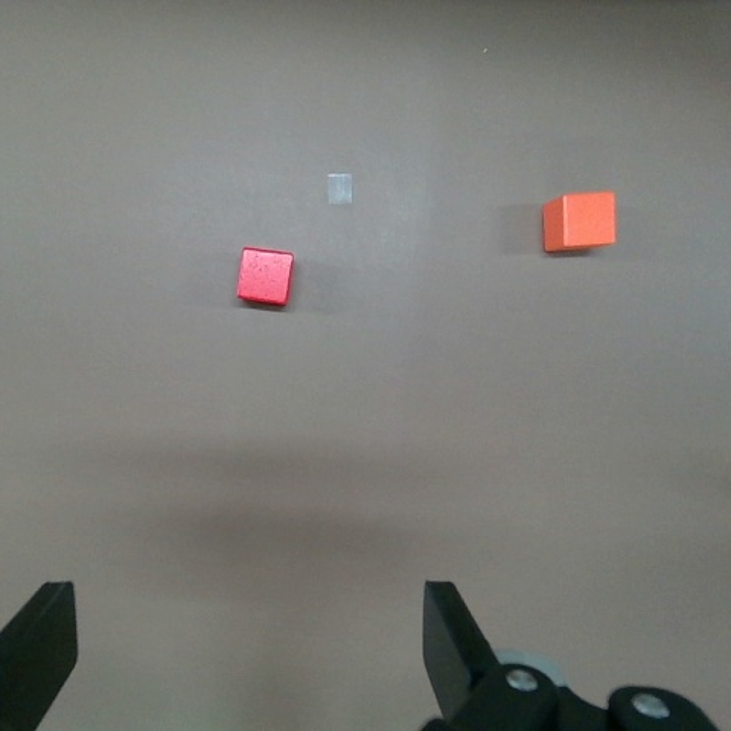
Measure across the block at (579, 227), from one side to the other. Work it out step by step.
Actual size ≈ 5.4 cm
Edges: (578, 192), (580, 248)
Size in pixels = √((580 − 578)² + (248 − 192)²) = 56 px
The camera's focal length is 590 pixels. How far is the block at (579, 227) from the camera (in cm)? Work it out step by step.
Depth = focal length × actual size ÷ size in pixels = 590 × 5.4 ÷ 56 = 56.9 cm
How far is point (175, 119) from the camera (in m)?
0.602
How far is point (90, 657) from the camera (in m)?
0.662
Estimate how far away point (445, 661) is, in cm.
13.0
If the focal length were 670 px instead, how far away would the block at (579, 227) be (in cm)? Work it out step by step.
Depth = focal length × actual size ÷ size in pixels = 670 × 5.4 ÷ 56 = 64.6 cm
